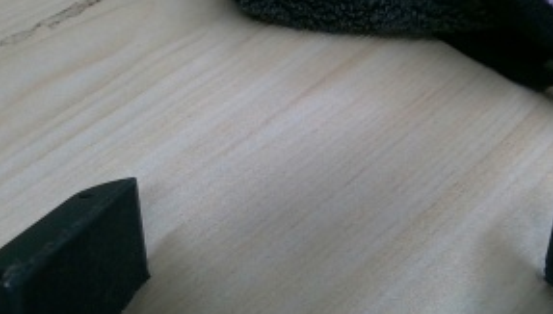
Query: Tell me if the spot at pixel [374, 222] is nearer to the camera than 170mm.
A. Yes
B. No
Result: A.
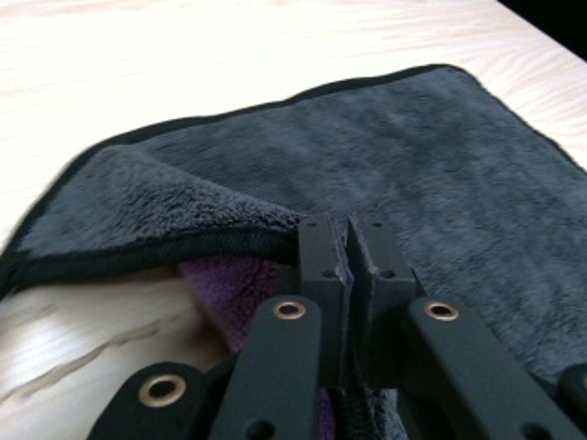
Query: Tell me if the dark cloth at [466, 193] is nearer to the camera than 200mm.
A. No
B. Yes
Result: A.
